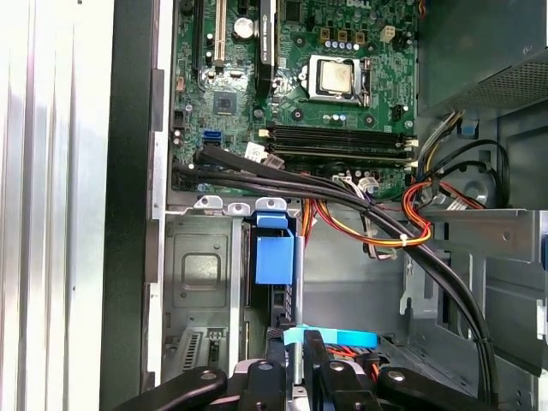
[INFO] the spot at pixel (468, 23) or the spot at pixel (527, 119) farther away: spot at pixel (527, 119)
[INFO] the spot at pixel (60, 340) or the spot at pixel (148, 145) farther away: spot at pixel (60, 340)
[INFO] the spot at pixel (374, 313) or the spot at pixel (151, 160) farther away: spot at pixel (374, 313)
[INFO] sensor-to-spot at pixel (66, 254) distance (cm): 32.1
